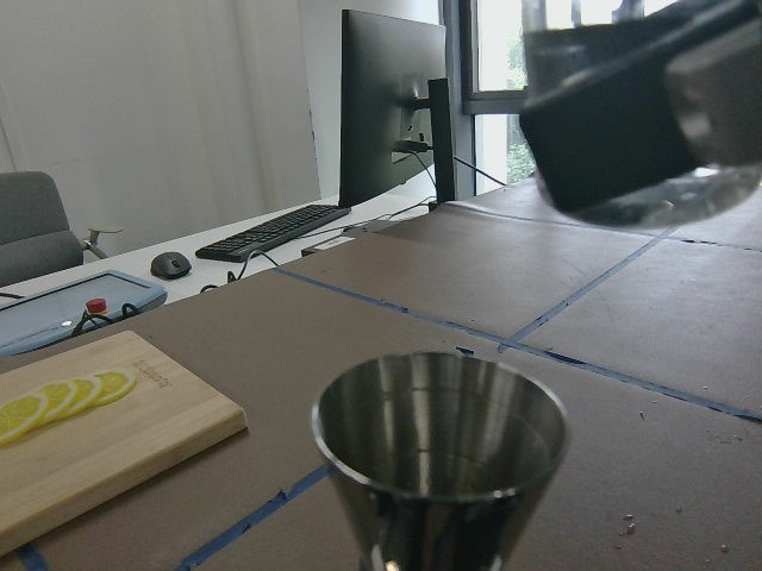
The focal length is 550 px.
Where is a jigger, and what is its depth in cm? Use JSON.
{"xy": [443, 445], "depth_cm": 15.3}
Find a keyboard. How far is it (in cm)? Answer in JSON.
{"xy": [279, 231], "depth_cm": 132.6}
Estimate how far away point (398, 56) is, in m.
1.032
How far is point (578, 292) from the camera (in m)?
0.636
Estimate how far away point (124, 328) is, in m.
0.641
